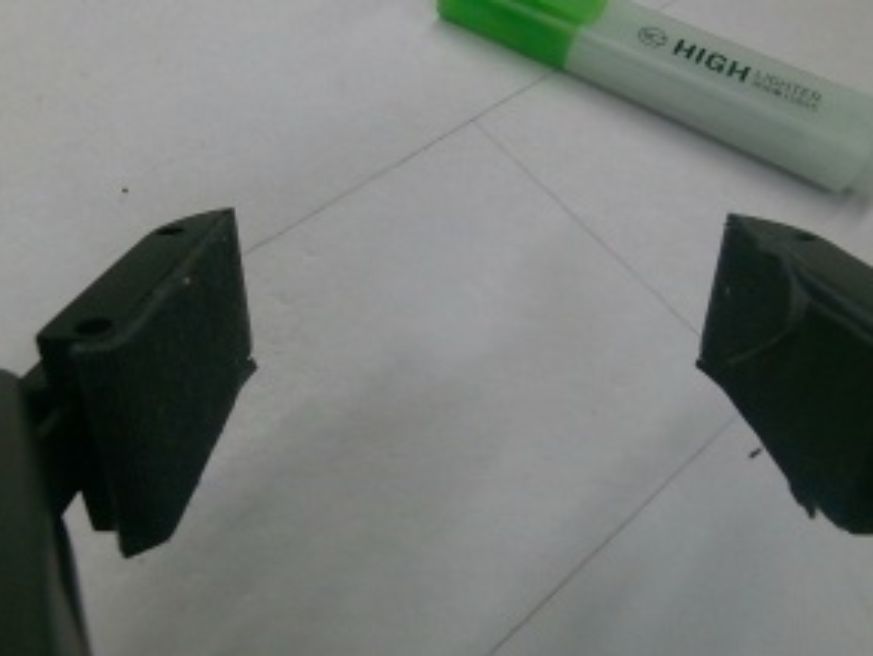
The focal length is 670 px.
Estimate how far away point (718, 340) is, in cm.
10.3
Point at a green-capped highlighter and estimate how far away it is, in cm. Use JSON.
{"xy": [816, 126], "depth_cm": 15.3}
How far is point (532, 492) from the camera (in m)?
0.126
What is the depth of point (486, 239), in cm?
15.1
